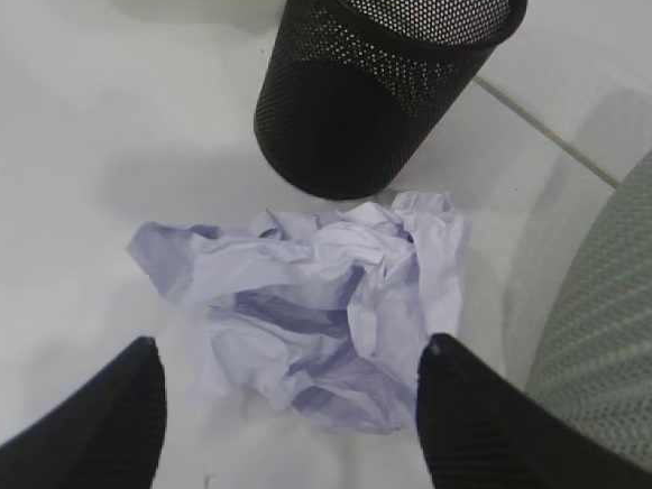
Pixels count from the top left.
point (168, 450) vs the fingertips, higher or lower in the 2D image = Lower
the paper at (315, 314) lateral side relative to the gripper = Right
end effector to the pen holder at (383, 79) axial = 9.3 centimeters
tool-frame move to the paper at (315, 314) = Right: 1.1 centimeters, then down: 3.5 centimeters, then forward: 7.0 centimeters
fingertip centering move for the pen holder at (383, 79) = Right: 3.4 centimeters, then up: 4.4 centimeters
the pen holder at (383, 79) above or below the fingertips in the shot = Above
